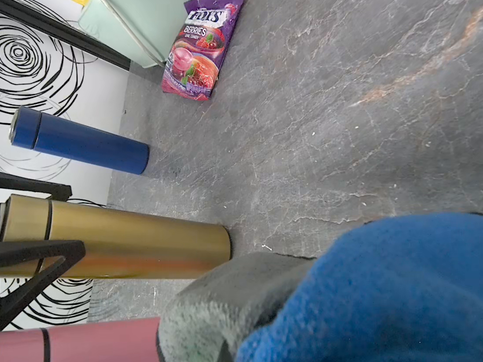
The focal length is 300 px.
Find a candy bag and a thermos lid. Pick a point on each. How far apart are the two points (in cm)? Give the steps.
Candy bag: pixel (199, 48), depth ≈ 45.9 cm
Thermos lid: pixel (26, 118), depth ≈ 47.5 cm
Difference in the image plane ≈ 29.8 cm
Depth difference = 47.5 - 45.9 = 1.6 cm
Straight-line distance = sqrt(difference in the image plane^2 + depth difference^2) = sqrt(29.8^2 + 1.6^2) = 29.8 cm
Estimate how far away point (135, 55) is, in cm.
60.1
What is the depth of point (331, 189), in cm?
27.5
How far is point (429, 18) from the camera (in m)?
0.238
